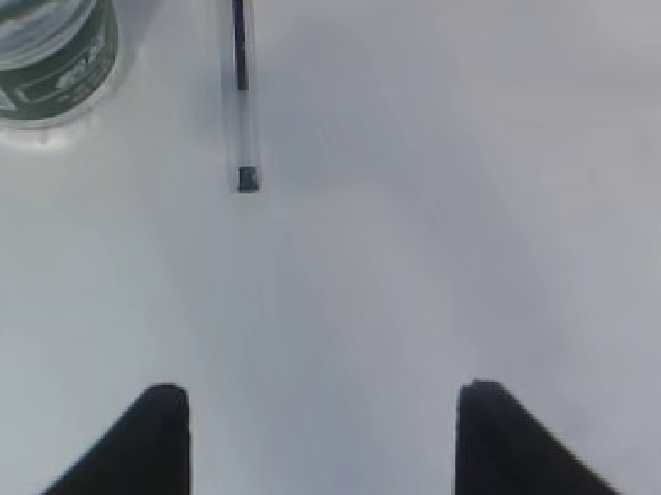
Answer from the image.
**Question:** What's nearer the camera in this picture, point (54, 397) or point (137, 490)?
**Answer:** It's point (137, 490).

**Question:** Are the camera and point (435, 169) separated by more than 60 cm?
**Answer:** nope

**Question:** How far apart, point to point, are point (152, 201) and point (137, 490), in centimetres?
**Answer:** Somewhere around 22.7 cm.

